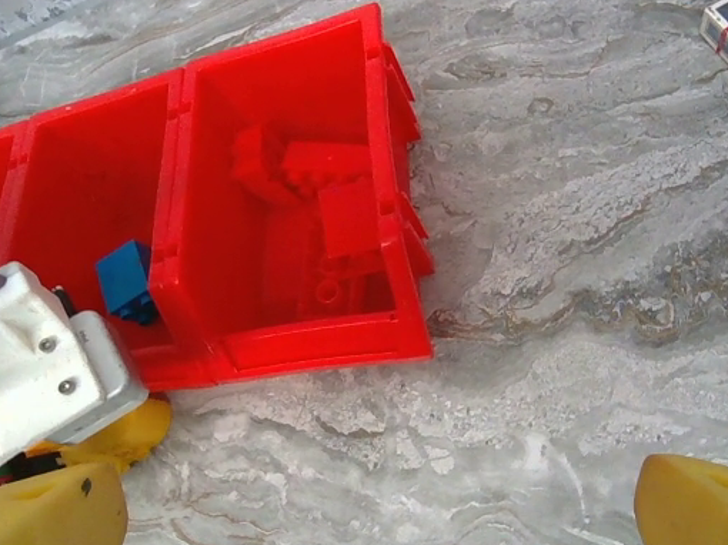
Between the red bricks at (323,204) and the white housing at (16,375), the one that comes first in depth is the white housing.
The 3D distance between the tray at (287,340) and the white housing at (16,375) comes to 114 mm.
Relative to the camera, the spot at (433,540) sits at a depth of 265 mm.
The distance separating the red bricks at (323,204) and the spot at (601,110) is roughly 167 mm.
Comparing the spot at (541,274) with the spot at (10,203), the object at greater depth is the spot at (10,203).
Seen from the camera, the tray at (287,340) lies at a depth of 277 mm.
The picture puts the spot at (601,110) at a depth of 310 mm.
